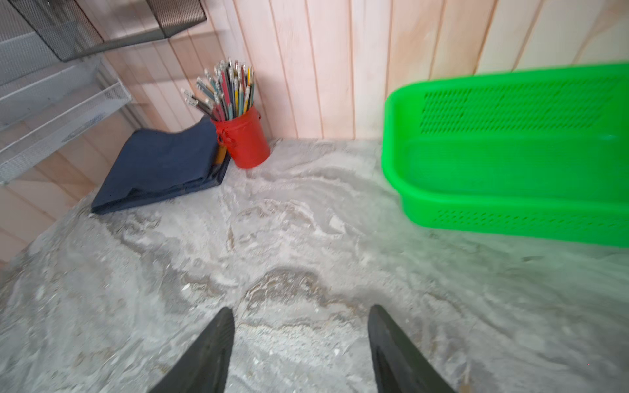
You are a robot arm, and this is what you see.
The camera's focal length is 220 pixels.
[request] How far from the camera would you say pixel x=452, y=25 is?
[reply] 33.9 centimeters
[request] Say the depth of pixel x=115, y=141.
[reply] 70.6 centimeters
[request] How far does pixel x=399, y=210 lie from the point of view of this shot?
[reply] 34.3 centimeters
[request] Please determine whether pixel x=544, y=152 is closer to the camera than pixel x=464, y=199.
[reply] No
[request] Could you estimate how far pixel x=285, y=249 is from the camera?
[reply] 34.5 centimeters
[request] Let me know the depth of pixel x=171, y=359.
[reply] 27.8 centimeters
